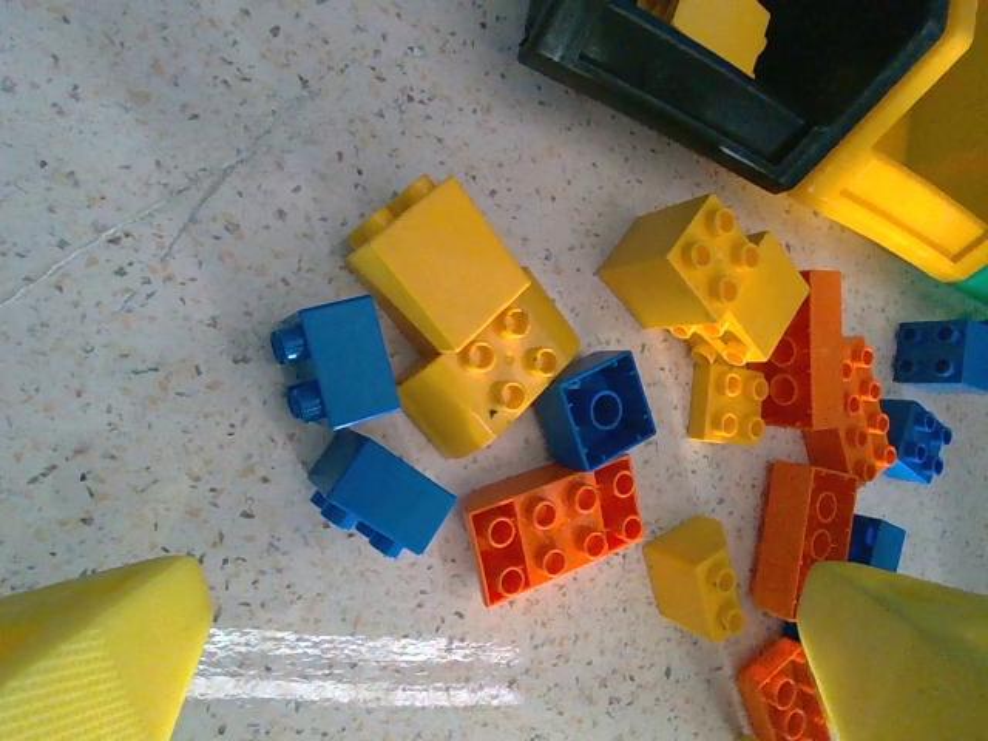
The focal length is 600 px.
If this photo were mirrored horizontally, would the blue brick at (595, 416) appear to the right or left of the blue lego at (334, 348)?
left

If the yellow lego at (695, 582) tows the blue lego at (334, 348) behind it, which way is the pair heading in the image, right or left?
right

Suppose a hand presses on the camera-view left side of the yellow lego at (695, 582) and shoves it sideways; will the yellow lego at (695, 582) go toward the gripper or away from the gripper?
away from the gripper

